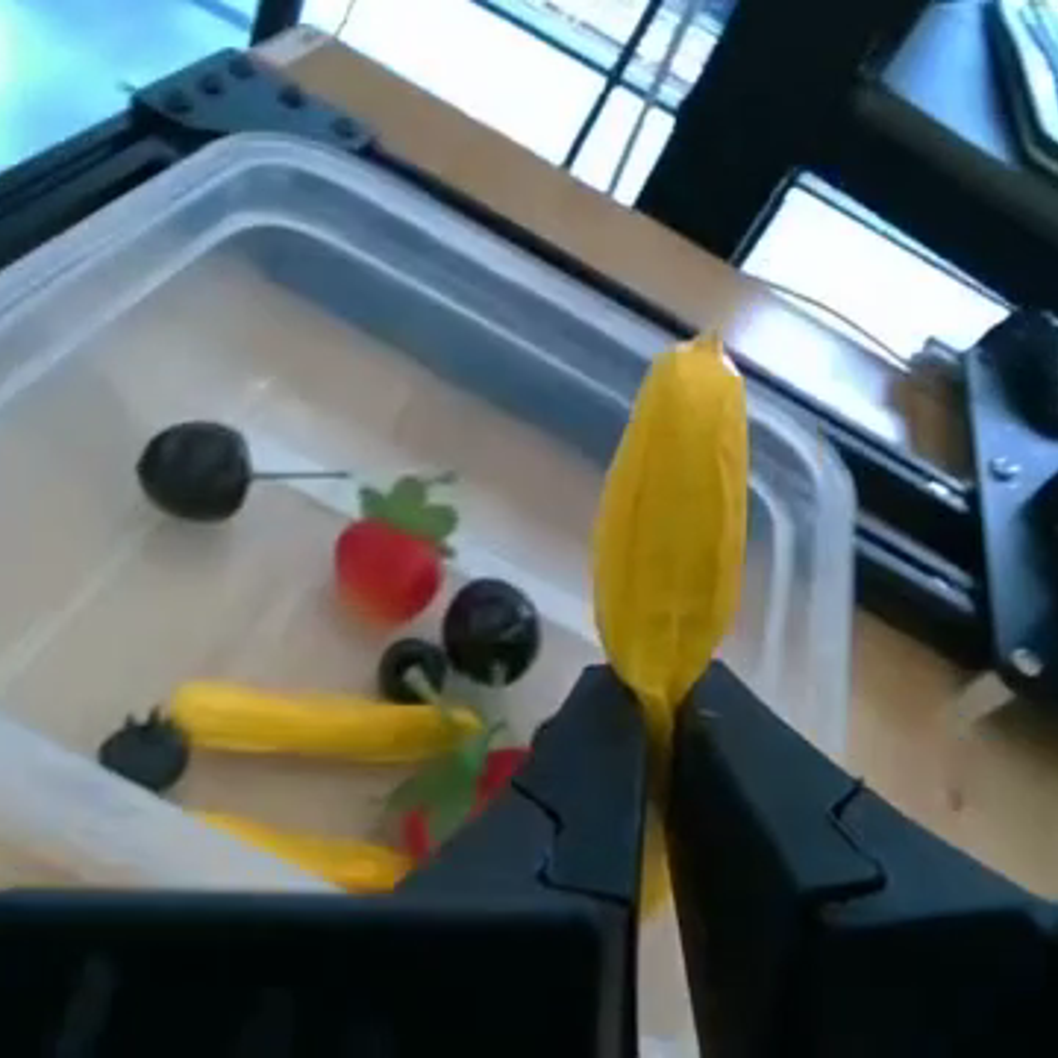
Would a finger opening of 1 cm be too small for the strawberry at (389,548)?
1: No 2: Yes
2
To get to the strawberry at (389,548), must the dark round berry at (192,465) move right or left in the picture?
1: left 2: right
2
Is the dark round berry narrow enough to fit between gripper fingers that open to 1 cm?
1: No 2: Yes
1
